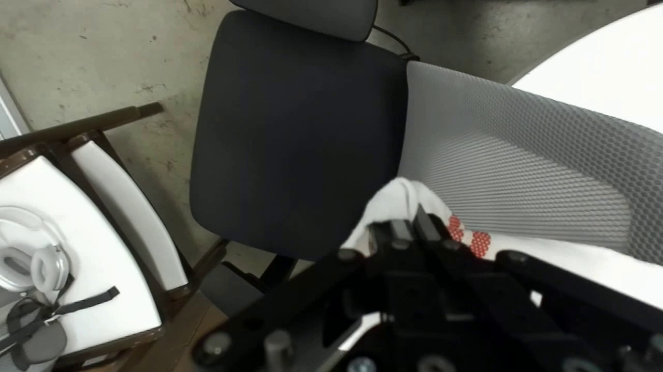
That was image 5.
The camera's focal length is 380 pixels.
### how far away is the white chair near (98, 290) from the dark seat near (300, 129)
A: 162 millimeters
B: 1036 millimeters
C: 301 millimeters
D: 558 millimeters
D

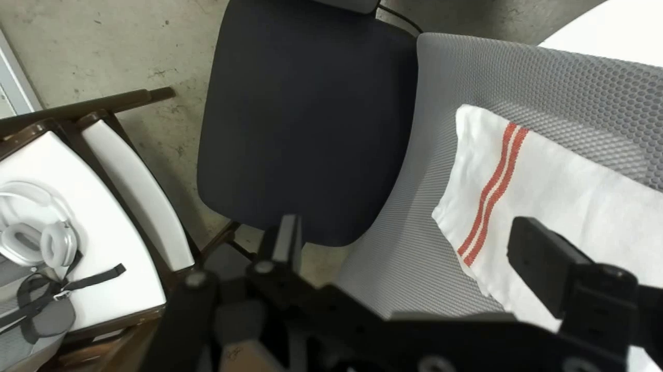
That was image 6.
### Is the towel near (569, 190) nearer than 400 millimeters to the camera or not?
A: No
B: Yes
B

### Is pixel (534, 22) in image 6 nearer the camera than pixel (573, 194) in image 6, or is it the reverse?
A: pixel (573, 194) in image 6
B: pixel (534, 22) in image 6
A

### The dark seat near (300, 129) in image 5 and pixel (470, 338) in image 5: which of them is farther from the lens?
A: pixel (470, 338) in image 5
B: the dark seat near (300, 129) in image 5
B

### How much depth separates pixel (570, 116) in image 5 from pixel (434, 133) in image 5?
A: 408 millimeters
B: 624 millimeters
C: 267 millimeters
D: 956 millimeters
C

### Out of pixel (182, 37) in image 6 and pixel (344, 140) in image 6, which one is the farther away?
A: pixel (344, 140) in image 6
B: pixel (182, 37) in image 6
B

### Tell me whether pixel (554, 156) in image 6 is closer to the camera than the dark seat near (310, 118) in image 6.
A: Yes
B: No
A

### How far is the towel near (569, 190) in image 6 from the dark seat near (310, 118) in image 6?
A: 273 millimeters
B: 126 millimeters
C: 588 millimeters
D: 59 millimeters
C

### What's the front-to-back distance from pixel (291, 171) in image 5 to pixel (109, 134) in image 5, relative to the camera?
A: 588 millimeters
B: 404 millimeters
A

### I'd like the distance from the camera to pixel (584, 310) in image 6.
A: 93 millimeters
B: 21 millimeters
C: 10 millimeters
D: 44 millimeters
A

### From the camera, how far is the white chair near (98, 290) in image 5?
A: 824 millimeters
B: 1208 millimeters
A

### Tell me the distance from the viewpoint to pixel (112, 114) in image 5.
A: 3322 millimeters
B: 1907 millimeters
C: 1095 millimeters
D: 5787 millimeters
C

